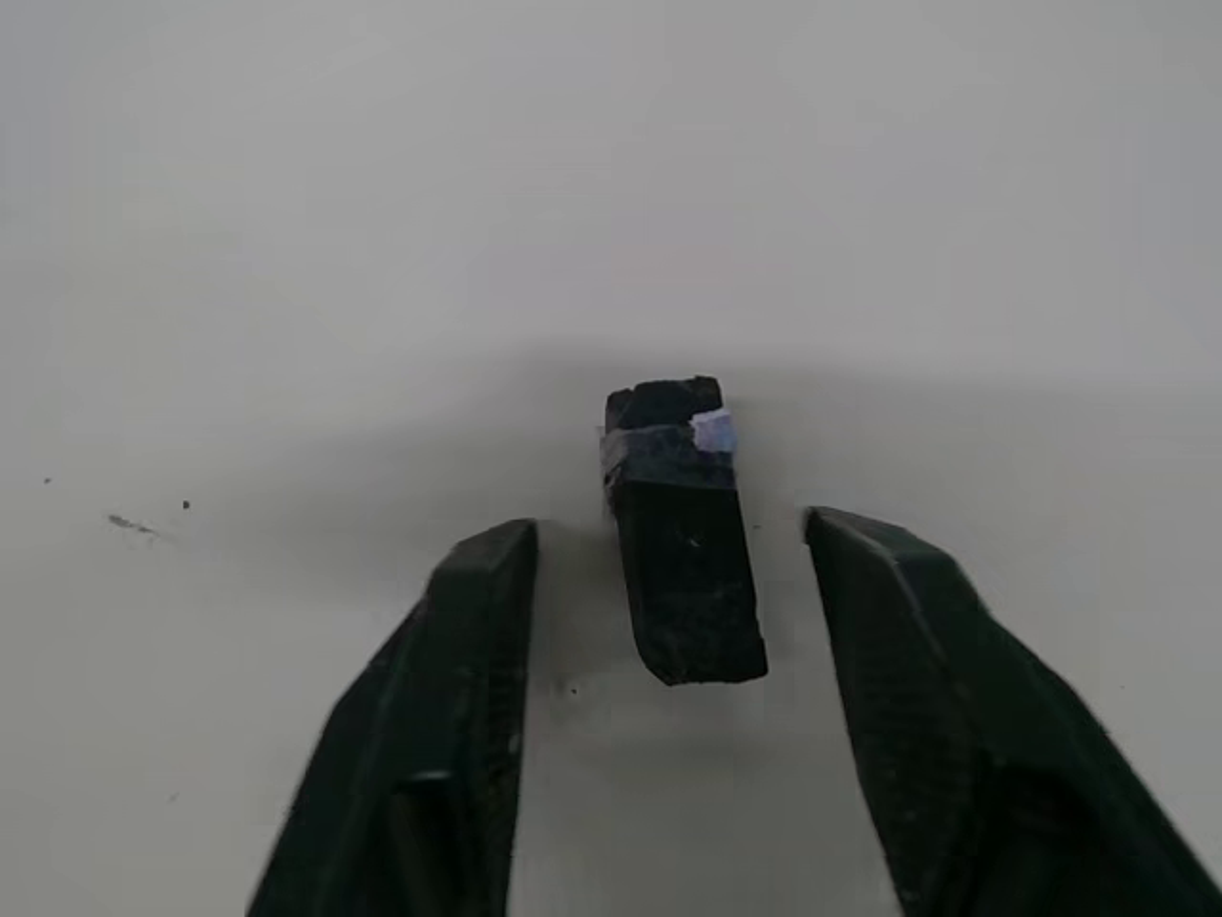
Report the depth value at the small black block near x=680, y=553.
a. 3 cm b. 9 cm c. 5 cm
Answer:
b. 9 cm
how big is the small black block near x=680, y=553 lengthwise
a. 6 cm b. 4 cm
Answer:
b. 4 cm
